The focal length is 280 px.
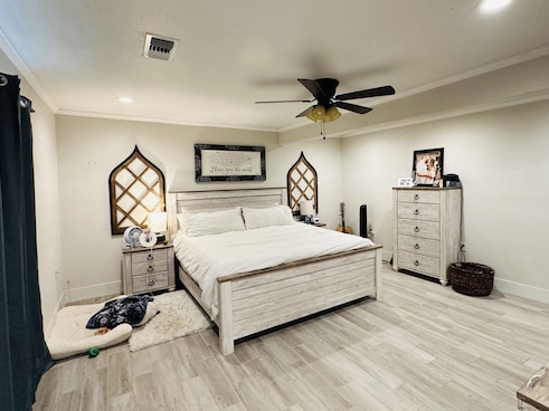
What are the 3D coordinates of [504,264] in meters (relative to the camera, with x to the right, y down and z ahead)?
(2.94, 0.74, 3.54)

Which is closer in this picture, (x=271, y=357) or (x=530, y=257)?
(x=271, y=357)

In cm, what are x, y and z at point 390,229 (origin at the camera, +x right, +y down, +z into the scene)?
(208, 41, 498)

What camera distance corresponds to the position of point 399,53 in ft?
6.94

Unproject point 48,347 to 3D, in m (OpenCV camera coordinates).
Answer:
(-1.90, 1.20, 2.59)

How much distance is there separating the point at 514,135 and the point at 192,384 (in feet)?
14.1

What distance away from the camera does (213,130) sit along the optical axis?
4.70m

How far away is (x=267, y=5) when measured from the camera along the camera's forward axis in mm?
1512

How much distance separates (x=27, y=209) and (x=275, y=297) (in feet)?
6.87

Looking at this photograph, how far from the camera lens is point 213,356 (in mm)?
2563

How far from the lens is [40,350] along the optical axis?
7.96ft

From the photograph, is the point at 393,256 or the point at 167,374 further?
the point at 393,256

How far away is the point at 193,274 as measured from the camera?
314cm

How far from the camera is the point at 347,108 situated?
2828 millimetres

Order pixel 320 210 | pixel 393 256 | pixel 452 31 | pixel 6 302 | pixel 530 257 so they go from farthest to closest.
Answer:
1. pixel 320 210
2. pixel 393 256
3. pixel 530 257
4. pixel 452 31
5. pixel 6 302

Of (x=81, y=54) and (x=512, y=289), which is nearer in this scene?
(x=81, y=54)

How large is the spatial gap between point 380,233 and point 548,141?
2.73 meters

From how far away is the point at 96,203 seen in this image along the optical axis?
3970 millimetres

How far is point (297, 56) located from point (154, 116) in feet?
8.88

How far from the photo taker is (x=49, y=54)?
2144 mm

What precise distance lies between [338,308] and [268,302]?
1005 millimetres

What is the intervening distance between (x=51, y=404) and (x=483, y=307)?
405cm

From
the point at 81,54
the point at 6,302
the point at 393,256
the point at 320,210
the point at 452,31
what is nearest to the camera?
the point at 6,302
